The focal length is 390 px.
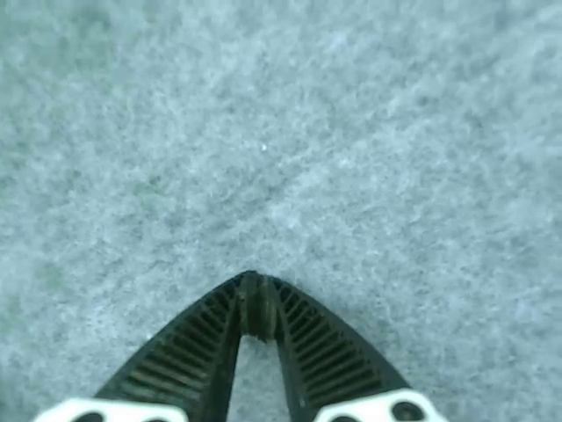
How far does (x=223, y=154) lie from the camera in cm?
10.9

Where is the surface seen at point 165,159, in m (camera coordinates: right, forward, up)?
(-0.035, 0.111, 0.015)

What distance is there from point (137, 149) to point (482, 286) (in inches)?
4.10

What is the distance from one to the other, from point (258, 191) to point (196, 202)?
0.018 meters

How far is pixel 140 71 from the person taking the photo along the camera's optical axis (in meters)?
0.106

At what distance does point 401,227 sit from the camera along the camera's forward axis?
4.32 inches

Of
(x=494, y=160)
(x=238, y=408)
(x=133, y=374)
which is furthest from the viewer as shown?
(x=238, y=408)

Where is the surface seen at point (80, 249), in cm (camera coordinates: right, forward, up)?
(-6.4, 12.0, -1.1)

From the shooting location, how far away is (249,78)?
10.4 cm

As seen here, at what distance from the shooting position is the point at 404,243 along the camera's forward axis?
0.363 feet

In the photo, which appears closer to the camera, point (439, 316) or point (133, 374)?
point (133, 374)

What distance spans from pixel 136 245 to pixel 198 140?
37 mm

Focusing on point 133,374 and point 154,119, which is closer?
point 133,374

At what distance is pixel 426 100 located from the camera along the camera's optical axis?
0.101 meters

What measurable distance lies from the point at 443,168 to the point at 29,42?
4.58 inches

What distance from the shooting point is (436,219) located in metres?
0.108

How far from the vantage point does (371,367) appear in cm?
8.6

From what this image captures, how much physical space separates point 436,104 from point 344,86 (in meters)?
0.024

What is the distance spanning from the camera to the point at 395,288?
0.114 meters

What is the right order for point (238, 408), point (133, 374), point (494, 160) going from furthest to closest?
1. point (238, 408)
2. point (494, 160)
3. point (133, 374)

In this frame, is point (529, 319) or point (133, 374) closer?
point (133, 374)

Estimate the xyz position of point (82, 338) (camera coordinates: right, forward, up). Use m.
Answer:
(-0.067, 0.128, -0.041)
